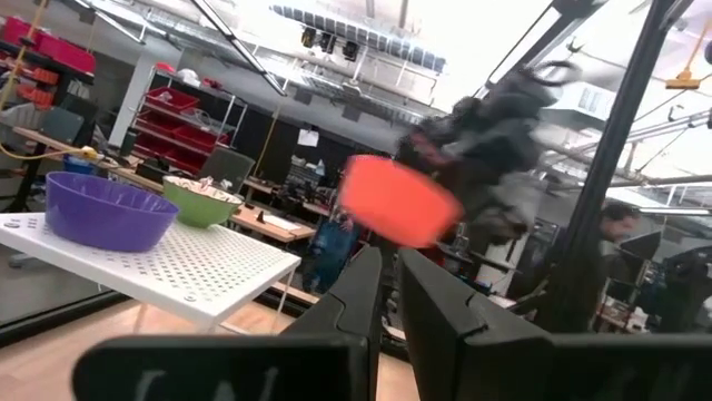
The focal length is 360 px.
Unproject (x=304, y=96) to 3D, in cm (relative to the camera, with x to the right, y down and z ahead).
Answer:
(-71.0, -139.9, 467.3)

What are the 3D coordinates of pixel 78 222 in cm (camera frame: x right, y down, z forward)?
(-25.0, 1.6, 31.7)

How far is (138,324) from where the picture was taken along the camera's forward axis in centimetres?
51.8

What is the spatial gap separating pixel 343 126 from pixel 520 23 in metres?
2.361

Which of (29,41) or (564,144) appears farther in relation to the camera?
(564,144)

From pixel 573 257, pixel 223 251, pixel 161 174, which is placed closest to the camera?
pixel 223 251

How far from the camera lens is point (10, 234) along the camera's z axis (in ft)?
0.989

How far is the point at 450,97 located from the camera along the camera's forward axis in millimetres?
4343

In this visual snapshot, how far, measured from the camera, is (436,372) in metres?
0.073

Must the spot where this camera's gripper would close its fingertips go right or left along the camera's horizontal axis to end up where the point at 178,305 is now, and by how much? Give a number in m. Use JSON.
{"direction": "left", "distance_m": 0.158}

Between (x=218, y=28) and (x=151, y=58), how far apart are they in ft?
3.542

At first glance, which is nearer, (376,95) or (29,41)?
(29,41)

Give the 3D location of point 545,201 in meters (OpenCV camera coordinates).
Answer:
(2.295, -0.039, 4.404)

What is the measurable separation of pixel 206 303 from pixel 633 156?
15.290ft

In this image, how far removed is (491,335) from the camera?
2.27 inches

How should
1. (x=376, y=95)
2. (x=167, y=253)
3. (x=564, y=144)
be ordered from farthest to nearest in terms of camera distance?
(x=376, y=95) > (x=564, y=144) > (x=167, y=253)

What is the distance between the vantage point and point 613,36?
278.1 cm

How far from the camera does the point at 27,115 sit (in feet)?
7.470

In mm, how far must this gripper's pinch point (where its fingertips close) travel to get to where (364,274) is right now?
27

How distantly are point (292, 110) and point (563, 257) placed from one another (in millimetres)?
4357

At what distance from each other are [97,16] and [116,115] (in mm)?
1280

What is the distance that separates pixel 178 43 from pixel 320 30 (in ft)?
6.884

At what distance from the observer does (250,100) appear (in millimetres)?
4663

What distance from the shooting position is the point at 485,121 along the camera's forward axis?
42.9 cm

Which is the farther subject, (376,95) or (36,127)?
(376,95)

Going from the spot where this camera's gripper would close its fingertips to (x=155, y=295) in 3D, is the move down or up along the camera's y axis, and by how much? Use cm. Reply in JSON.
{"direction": "down", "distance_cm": 5.6}

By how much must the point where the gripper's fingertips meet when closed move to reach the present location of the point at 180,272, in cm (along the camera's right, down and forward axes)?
(-18.7, 4.9, 24.6)
